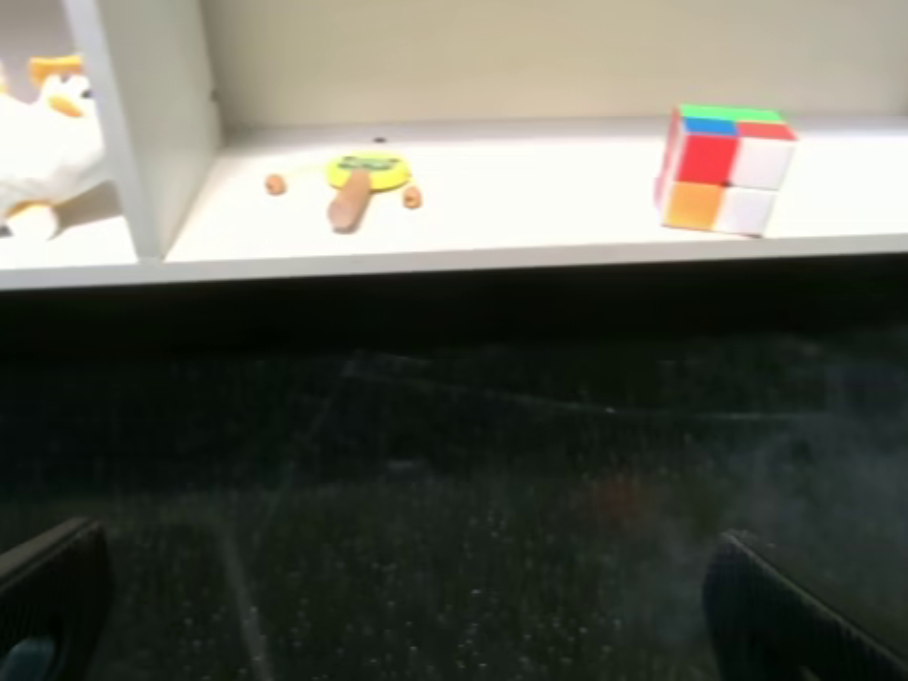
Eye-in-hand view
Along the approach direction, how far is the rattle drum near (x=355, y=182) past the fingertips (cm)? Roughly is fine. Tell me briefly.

Something like 28cm.

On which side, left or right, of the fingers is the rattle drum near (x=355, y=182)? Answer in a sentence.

For the rattle drum near (x=355, y=182), it's left.

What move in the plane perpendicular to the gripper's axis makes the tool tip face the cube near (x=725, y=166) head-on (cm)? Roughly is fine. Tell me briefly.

Approximately 14cm to the right and 1cm up.

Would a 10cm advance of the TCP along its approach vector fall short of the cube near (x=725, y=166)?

yes

